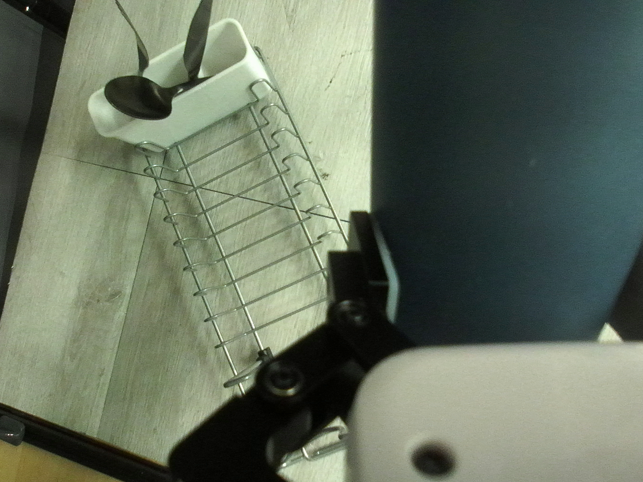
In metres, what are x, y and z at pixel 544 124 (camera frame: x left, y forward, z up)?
(-0.041, 0.092, 0.022)

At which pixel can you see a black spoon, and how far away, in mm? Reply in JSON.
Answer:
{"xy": [138, 97], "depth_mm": 360}

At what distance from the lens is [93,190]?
53.7 centimetres

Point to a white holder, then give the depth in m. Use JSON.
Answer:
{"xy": [205, 111], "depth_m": 0.462}

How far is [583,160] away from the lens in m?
0.10

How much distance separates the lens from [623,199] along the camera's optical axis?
0.335ft

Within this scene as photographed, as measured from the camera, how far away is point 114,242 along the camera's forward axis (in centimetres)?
53.0

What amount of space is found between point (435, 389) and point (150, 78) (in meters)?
0.42

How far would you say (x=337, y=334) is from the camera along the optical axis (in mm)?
104

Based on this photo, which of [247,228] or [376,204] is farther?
[247,228]

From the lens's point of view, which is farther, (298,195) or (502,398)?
(298,195)

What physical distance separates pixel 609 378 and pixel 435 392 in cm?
2.8

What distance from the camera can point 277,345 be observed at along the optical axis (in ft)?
1.61

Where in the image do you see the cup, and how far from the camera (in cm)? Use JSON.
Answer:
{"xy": [530, 161], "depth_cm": 9.7}

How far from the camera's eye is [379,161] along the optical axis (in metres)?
0.12

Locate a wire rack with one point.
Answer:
(254, 241)

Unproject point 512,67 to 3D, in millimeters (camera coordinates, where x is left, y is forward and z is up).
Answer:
(-34, 88, 31)

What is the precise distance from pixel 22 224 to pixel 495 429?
0.63m

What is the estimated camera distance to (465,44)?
0.09 metres

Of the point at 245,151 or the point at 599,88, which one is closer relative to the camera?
the point at 599,88

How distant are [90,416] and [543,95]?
576 mm
